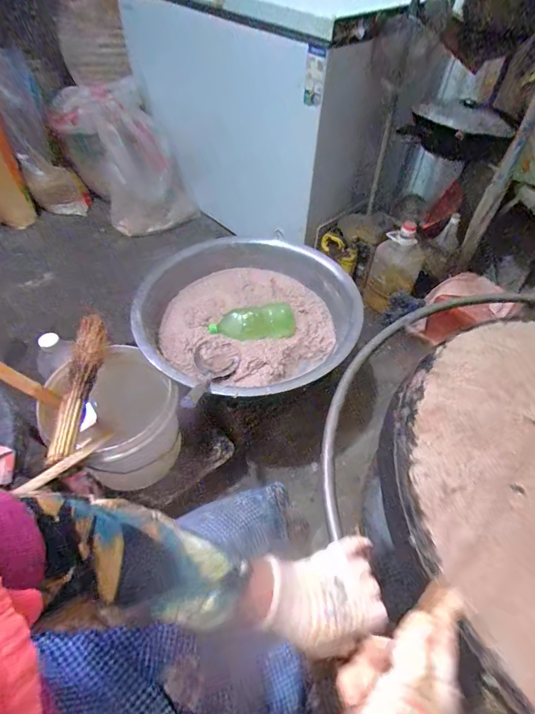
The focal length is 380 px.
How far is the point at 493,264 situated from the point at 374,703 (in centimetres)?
134.1

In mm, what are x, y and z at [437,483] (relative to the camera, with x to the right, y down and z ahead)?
(220, 163, 487)

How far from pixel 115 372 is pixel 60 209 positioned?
193.3cm

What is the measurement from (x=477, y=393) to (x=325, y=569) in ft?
1.148

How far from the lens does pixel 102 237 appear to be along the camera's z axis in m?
2.280

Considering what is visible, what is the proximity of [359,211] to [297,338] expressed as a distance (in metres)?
0.752

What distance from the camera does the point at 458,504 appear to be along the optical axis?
1.556 feet

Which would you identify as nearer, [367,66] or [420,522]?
[420,522]

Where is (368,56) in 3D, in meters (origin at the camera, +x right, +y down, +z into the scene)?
(0.270, -0.800, 1.004)

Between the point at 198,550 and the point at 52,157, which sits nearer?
the point at 198,550

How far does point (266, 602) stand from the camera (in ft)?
1.266

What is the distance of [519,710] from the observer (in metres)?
0.367

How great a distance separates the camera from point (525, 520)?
0.465 metres

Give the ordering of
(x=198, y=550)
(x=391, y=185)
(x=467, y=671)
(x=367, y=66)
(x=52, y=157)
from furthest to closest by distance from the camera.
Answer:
(x=52, y=157) → (x=391, y=185) → (x=367, y=66) → (x=467, y=671) → (x=198, y=550)

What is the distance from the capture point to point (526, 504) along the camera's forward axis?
1.559 feet

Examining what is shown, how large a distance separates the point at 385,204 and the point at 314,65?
64.5cm

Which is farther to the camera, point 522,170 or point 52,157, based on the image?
point 52,157

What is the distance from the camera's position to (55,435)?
68.1 cm

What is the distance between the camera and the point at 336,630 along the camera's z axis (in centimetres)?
38.9

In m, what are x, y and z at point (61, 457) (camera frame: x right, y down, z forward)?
(-0.354, 0.173, 0.646)

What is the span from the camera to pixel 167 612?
34.2cm

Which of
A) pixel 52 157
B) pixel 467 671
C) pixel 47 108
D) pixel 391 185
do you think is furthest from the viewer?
pixel 52 157

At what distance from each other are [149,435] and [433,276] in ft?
3.663
